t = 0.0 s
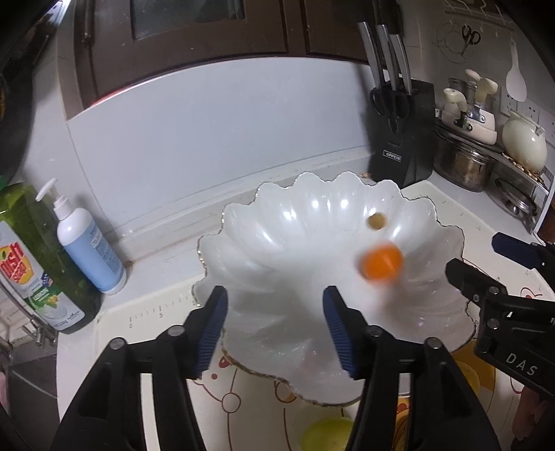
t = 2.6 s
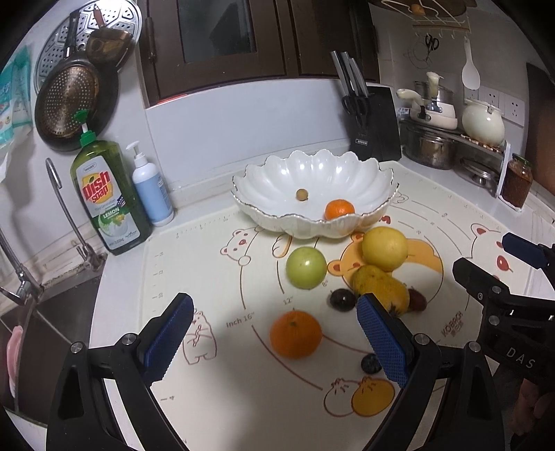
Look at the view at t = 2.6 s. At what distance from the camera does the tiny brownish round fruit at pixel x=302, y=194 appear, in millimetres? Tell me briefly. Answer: Estimated at 384 mm.
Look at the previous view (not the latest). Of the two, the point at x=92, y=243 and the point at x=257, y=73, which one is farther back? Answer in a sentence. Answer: The point at x=257, y=73 is the more distant one.
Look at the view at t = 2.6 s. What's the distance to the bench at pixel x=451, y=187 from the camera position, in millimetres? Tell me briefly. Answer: Estimated at 413 mm.
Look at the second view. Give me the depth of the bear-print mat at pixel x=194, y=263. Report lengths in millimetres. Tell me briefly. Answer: Around 308 mm.
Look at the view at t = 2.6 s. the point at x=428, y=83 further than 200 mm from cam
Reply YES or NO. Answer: YES.
